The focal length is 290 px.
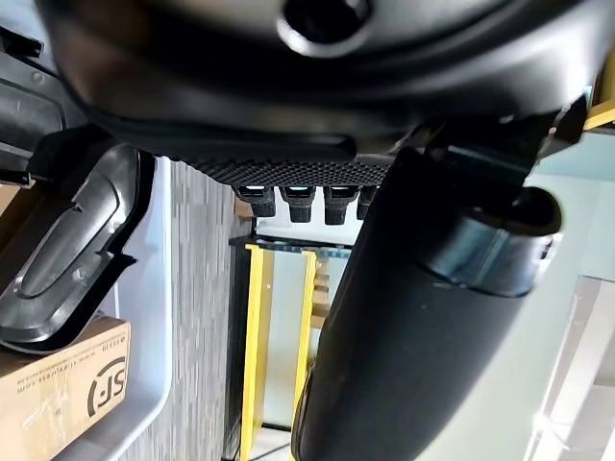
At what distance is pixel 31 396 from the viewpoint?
32.2cm

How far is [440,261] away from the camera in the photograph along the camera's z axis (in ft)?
0.19

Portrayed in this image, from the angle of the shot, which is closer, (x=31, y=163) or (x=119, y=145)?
(x=31, y=163)

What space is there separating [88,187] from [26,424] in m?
0.28

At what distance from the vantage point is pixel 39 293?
32.1 cm

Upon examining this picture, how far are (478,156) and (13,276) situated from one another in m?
0.42

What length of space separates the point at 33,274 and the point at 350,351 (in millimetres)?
394

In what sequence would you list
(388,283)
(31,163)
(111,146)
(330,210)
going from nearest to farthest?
(388,283) < (330,210) < (31,163) < (111,146)

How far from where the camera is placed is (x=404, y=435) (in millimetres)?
78

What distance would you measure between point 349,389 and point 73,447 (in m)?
0.53

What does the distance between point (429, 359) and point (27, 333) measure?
1.451ft

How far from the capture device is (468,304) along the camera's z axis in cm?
6.1

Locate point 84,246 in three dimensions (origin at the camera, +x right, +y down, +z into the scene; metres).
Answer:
(-0.300, 0.004, 0.366)

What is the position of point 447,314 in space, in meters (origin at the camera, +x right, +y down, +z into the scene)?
(0.027, 0.016, 0.063)

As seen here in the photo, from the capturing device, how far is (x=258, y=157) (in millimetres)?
67

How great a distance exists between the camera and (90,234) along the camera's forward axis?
1.220 ft

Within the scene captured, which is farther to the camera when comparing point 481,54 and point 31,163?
point 31,163

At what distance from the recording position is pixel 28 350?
319 millimetres

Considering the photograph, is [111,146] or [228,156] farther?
[111,146]

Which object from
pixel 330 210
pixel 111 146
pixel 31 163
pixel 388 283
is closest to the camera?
pixel 388 283

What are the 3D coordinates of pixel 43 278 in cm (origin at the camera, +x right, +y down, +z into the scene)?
(-30.9, 3.8, 32.1)

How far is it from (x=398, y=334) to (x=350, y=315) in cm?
1.2

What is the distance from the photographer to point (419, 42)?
4.1cm
